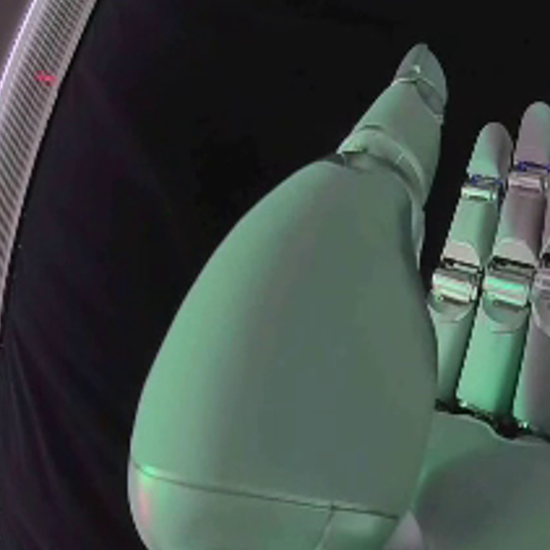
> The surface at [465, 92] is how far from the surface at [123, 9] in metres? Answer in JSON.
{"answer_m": 1.117}
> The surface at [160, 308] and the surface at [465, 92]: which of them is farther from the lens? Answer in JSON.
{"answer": "surface at [160, 308]"}
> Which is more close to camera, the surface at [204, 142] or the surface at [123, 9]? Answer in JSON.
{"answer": "surface at [204, 142]"}
